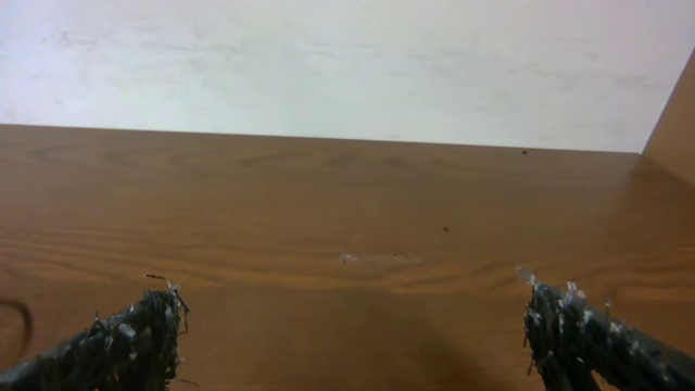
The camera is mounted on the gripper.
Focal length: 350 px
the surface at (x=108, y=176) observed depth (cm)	47.4
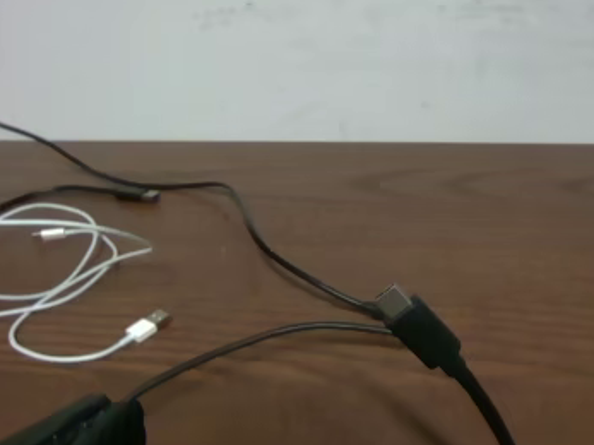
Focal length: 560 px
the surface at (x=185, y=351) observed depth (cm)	35.7
